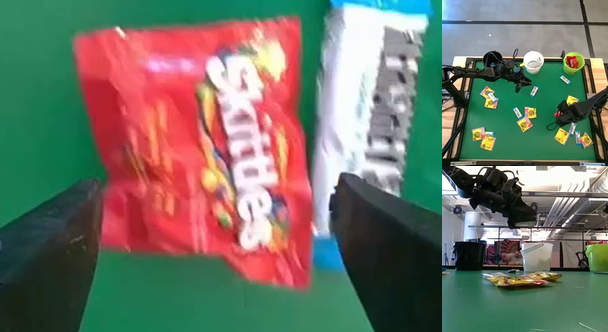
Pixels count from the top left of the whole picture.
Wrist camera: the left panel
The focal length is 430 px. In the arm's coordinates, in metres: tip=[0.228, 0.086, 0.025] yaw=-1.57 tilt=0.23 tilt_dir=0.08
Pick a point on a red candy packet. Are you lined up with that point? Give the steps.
Red candy packet: at (193, 147)
Going straight down, the gripper lands at: (217, 174)
Offset right in the image ~ -0.007 m
Offset up in the image ~ 0.008 m
Image right, in the arm's axes = (cos(yaw), sin(yaw)) = (cos(-1.57), sin(-1.57)) = (0.001, -1.000)
Image up, in the arm's axes = (-sin(yaw), cos(yaw)) = (1.000, 0.001)
Move = offset right * image right + offset up * image up = -0.007 * (0.001, -1.000) + 0.008 * (1.000, 0.001) = (0.008, 0.007) m
New position = tip + move = (0.228, 0.086) + (0.008, 0.007) = (0.236, 0.093) m
Distance to move = sqrt(0.008**2 + 0.007**2) = 0.011 m
Lined up (within 0.02 m)? 0.011 < 0.02, so yes
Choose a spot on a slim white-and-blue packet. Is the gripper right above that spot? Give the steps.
Slim white-and-blue packet: at (373, 100)
Going straight down, the gripper lands at: (217, 174)
Offset right in the image ~ 0.048 m
Offset up in the image ~ 0.021 m
Image right, in the arm's axes = (cos(yaw), sin(yaw)) = (cos(-1.57), sin(-1.57)) = (0.001, -1.000)
Image up, in the arm's axes = (-sin(yaw), cos(yaw)) = (1.000, 0.001)
Move = offset right * image right + offset up * image up = 0.048 * (0.001, -1.000) + 0.021 * (1.000, 0.001) = (0.021, -0.048) m
New position = tip + move = (0.228, 0.086) + (0.021, -0.048) = (0.249, 0.038) m
Distance to move = sqrt(0.021**2 + (-0.048)**2) = 0.052 m
Lined up (within 0.02 m)? 0.052 >= 0.02, so no
